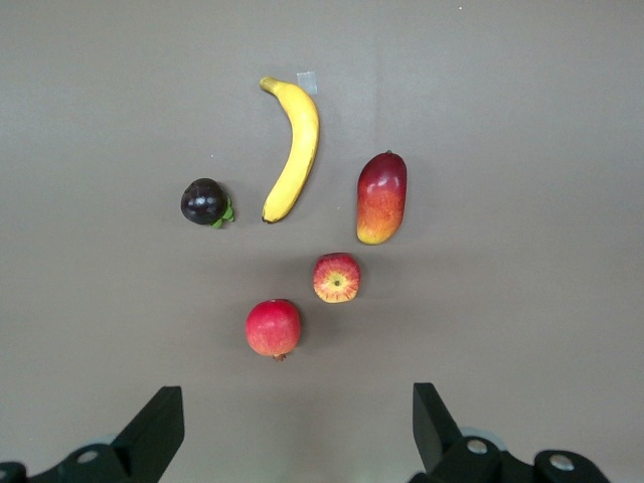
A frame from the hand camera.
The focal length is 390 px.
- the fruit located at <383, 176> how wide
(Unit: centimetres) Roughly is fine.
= 6
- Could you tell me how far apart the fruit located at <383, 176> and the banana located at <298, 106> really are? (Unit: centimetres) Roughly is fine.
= 14
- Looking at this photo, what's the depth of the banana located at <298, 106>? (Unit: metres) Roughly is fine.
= 0.50
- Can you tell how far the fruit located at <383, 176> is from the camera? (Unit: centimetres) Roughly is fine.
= 48
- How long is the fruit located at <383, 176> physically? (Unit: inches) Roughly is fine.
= 5
